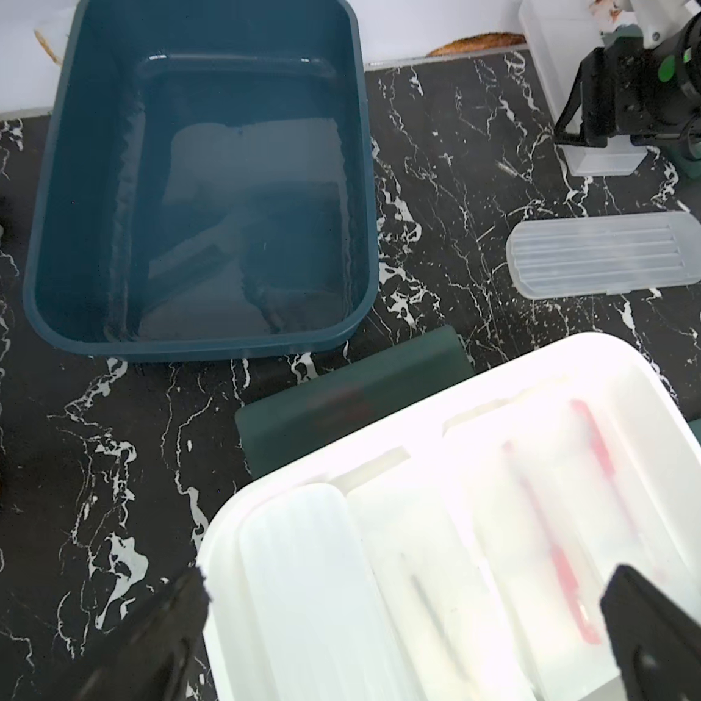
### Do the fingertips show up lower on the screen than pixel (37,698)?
no

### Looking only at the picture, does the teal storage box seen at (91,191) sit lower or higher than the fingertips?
higher

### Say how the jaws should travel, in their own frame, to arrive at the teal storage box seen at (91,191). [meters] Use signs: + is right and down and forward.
[-0.273, -0.047, 0.312]

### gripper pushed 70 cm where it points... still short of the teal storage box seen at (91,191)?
no

